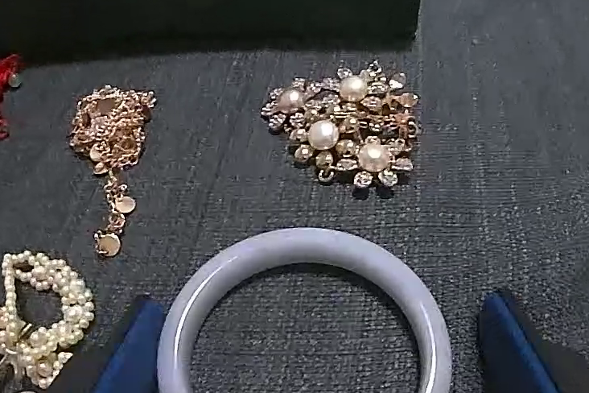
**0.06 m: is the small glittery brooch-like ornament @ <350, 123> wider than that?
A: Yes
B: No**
B

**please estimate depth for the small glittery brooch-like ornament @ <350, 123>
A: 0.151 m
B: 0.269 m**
A

